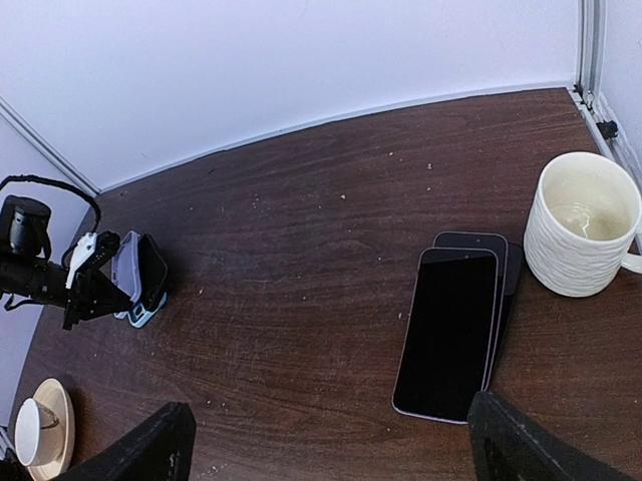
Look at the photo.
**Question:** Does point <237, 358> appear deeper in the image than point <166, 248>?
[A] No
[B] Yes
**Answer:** A

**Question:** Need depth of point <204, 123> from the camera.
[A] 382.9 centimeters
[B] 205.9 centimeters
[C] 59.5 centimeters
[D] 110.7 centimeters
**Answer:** C

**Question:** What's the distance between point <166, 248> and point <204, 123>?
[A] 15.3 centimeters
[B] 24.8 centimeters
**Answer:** B

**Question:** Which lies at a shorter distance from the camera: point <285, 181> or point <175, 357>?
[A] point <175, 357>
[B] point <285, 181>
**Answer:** A

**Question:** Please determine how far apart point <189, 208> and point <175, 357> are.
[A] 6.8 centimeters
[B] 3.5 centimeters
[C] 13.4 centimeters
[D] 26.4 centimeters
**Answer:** D

